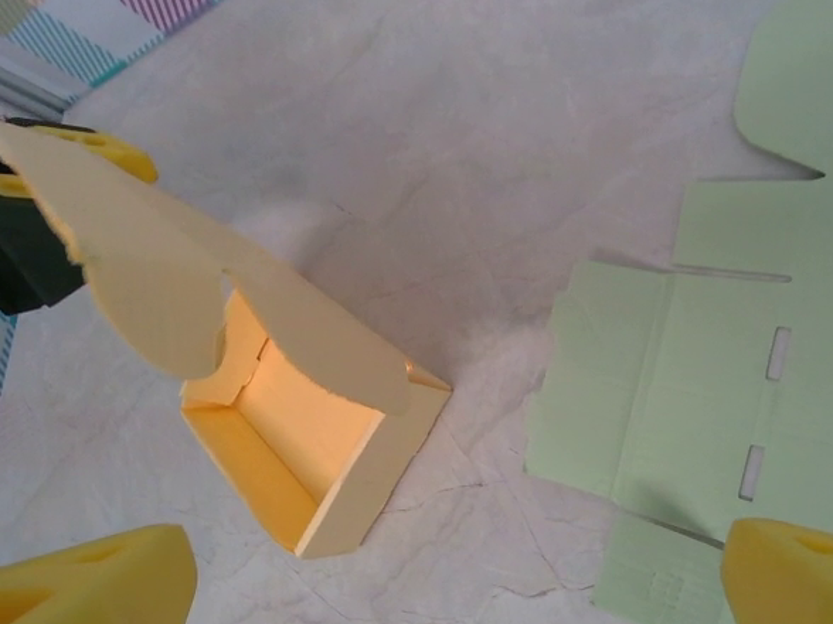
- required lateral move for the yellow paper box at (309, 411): Left.
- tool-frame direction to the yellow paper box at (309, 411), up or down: Down.
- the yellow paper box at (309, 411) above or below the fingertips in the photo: Above.
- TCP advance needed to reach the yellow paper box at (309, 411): 0.213 m.
